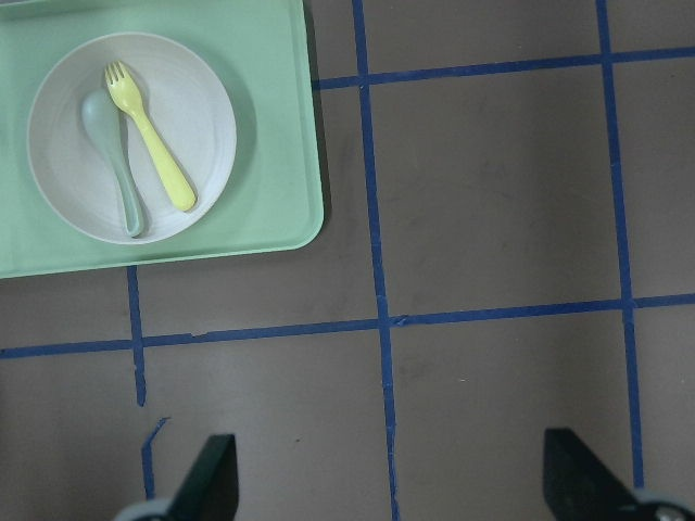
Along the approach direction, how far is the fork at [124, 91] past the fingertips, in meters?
Estimated 0.337 m.
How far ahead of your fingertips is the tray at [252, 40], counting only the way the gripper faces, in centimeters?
It's 35.3 cm.
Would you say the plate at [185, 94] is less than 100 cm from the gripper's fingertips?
yes
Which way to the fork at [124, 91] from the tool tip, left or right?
I'd say left.
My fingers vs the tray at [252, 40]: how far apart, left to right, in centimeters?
From here, 10.9 cm left.
